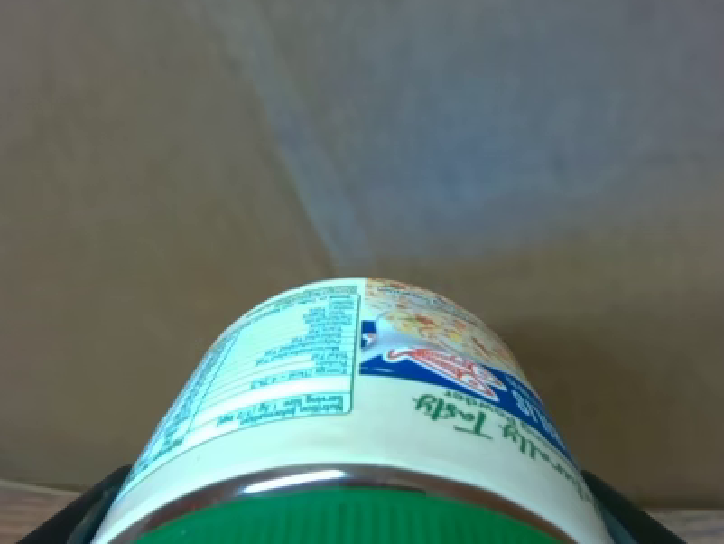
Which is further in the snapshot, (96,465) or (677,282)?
(96,465)

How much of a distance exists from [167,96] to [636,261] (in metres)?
0.137

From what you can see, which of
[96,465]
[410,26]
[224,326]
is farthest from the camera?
[96,465]

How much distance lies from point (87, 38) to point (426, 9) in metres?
0.096

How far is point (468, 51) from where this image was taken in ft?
0.446

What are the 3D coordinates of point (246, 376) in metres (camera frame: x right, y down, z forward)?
(-0.016, 0.015, 0.083)

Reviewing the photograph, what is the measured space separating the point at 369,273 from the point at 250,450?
4.67 inches

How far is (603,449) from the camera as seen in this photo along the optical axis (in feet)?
0.648

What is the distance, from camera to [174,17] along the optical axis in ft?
0.499

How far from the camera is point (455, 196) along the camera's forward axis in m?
0.159

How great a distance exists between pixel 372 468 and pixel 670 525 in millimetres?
182

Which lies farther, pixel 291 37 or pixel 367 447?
pixel 291 37

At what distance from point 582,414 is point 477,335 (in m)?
0.114

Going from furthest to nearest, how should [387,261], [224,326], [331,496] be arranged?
[224,326], [387,261], [331,496]

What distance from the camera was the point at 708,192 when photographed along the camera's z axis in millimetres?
138

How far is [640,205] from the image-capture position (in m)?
0.145

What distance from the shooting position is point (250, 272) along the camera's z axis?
0.199 meters

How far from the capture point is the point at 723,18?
0.386ft

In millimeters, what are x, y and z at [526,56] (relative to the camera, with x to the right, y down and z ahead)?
(37, -49, 133)

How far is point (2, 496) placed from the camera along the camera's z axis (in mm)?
384

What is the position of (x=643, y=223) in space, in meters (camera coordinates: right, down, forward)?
(0.071, -0.012, 0.148)

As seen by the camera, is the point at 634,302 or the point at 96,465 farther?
the point at 96,465
